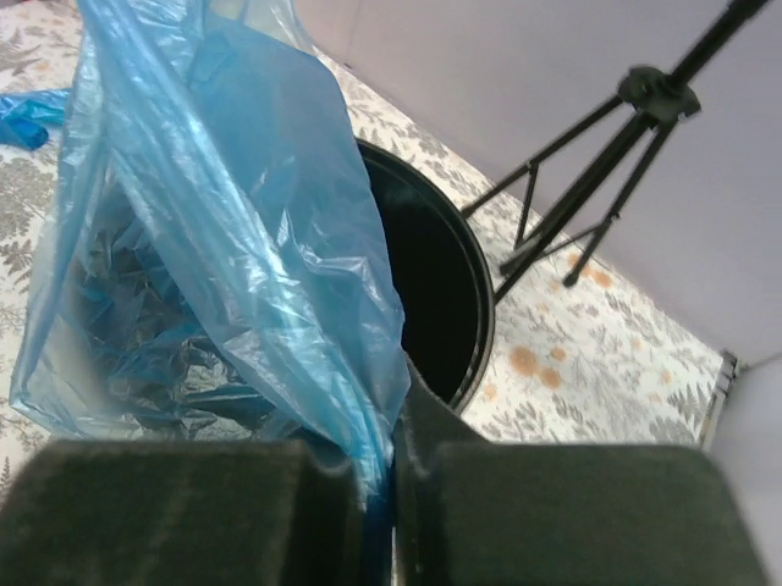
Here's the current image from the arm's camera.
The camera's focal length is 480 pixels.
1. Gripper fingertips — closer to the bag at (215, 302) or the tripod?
The bag
